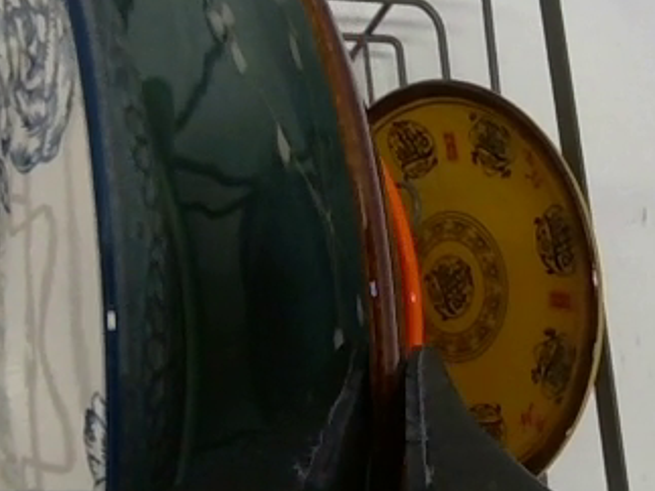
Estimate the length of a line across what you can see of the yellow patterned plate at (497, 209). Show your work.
True size ~ 12.6 cm
Opposite edges: (455, 82), (554, 454)
Size in pixels = sqrt((554 - 455)**2 + (454 - 82)**2) = 385 px
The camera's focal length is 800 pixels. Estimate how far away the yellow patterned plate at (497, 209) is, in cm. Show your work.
Distance = focal length * true size / size in pixels = 800 * 12.6 / 385 = 26.2 cm
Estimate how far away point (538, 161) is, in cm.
25.2
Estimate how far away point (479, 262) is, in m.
0.281
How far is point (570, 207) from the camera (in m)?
0.246
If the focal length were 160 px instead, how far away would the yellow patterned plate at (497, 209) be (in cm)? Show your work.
Distance = focal length * true size / size in pixels = 160 * 12.6 / 385 = 5.2 cm
